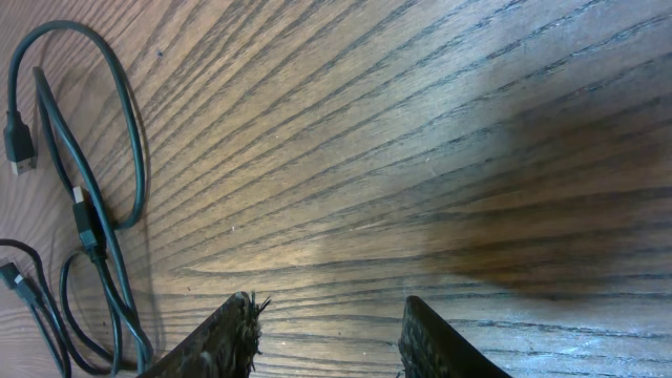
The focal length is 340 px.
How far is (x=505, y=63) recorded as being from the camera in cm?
8.8

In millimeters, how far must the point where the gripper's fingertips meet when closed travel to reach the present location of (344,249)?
33

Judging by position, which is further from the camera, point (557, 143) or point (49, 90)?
point (49, 90)

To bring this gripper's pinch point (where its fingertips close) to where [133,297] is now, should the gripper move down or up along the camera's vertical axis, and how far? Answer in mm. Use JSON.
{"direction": "down", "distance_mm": 36}

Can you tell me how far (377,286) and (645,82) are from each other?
0.301ft

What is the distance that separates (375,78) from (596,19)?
0.056 m

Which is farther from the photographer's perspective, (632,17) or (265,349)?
(265,349)

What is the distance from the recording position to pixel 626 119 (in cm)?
7.8

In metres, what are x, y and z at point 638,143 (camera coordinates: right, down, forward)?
(0.070, -0.010, 0.078)

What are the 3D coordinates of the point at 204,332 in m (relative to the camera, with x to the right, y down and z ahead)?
(-0.026, 0.030, 0.069)

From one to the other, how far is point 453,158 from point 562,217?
3.2cm

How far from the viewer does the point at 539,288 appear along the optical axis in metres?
0.094

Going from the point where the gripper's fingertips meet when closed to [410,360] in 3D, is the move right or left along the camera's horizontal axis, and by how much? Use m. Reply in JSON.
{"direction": "right", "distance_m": 0.020}

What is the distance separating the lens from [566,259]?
0.090 m

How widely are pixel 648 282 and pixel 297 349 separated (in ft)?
0.405

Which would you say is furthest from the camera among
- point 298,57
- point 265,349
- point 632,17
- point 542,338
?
point 265,349

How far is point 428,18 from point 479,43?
0.016m

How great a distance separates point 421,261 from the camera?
11.1 cm

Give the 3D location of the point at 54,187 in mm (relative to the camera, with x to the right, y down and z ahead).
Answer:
(-201, 0, 243)

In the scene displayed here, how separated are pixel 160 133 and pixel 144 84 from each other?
25 millimetres

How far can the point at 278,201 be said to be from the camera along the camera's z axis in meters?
0.137

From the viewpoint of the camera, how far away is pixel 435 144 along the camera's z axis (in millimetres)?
101

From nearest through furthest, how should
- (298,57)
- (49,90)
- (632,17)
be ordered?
1. (632,17)
2. (298,57)
3. (49,90)

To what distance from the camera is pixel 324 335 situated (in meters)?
0.139

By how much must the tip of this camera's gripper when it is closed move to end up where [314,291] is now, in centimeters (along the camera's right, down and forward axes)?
(-0.7, 0.7, 4.2)

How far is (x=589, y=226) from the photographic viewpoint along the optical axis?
0.281 ft

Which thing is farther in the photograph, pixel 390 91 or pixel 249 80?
pixel 249 80
